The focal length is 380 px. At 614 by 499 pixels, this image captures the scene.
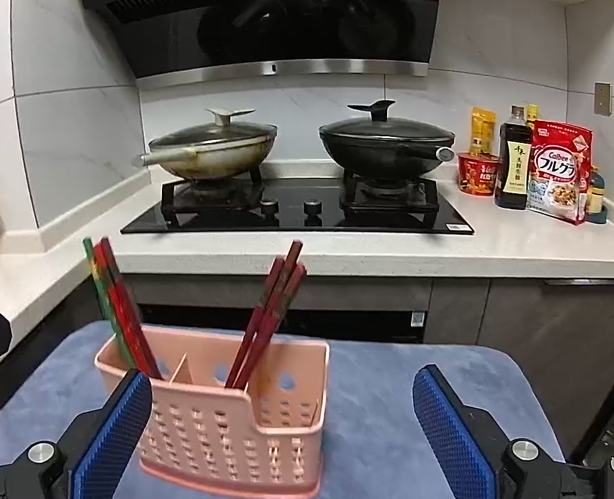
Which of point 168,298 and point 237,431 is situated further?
point 168,298

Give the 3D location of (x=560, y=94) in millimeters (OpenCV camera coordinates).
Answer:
(867, -540, 1007)

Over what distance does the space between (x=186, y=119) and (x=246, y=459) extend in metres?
1.111

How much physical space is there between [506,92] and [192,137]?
96.3cm

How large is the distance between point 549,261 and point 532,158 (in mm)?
376

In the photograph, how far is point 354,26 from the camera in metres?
0.892

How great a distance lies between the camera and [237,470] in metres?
0.282

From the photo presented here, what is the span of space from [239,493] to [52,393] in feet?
0.975

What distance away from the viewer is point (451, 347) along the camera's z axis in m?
0.503

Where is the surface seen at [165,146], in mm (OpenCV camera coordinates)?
(-312, -234, 792)

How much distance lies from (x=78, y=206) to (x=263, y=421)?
2.569 feet

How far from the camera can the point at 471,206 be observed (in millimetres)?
909

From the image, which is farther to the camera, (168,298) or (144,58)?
(144,58)

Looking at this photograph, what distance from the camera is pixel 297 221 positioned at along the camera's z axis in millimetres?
789

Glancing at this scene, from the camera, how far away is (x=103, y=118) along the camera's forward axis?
92.2 cm

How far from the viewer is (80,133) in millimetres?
820

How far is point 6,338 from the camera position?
13.0 cm

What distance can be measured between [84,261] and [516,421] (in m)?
0.776

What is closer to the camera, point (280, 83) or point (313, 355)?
point (313, 355)

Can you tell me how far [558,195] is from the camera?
0.824 m

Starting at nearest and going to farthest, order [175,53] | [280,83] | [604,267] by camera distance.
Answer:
1. [604,267]
2. [175,53]
3. [280,83]

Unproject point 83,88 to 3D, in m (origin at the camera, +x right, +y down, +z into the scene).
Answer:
(-0.575, -0.434, 0.807)

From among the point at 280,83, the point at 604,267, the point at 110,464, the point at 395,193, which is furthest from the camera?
the point at 280,83
